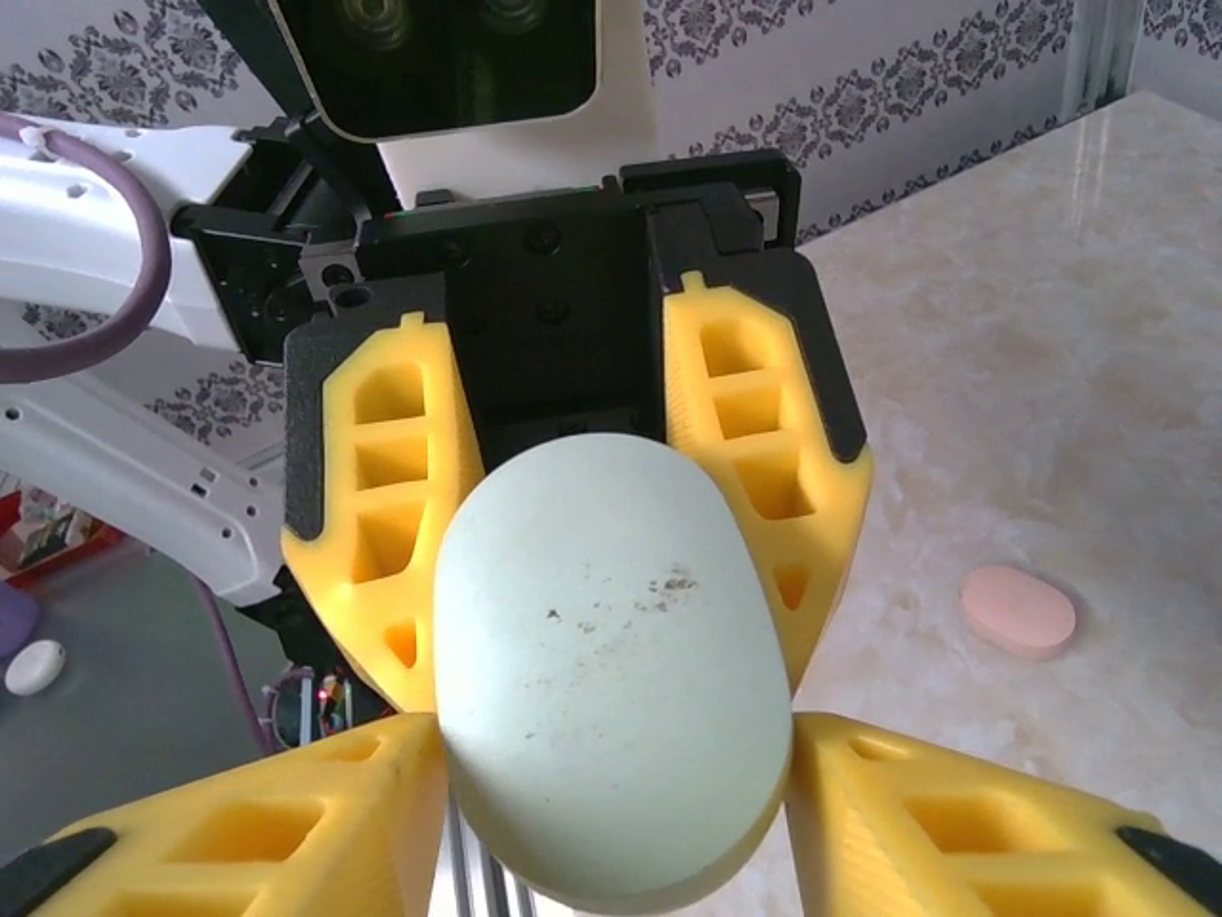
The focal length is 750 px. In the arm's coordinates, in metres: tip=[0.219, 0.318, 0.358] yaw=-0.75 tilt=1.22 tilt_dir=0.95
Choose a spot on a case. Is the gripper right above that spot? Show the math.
Case: pixel (611, 669)
Going straight down, the gripper lands at: (616, 750)
Gap right in the picture ≈ 0.006 m
Gap up in the picture ≈ 0.001 m
Picture right, in the arm's axes = (cos(yaw), sin(yaw)) = (cos(-0.75), sin(-0.75)) = (0.732, -0.682)
Picture up, in the arm's axes = (-sin(yaw), cos(yaw)) = (0.682, 0.732)
Move = gap right × picture right + gap up × picture up = 0.006 × (0.732, -0.682) + 0.001 × (0.682, 0.732) = (0.005, -0.003) m
Goal = tip + move = (0.219, 0.318) + (0.005, -0.003) = (0.224, 0.315) m
Length of the move = √(0.005² + (-0.003)²) = 0.006 m
Lined up (within 0.02 m)? 0.006 < 0.02, so yes
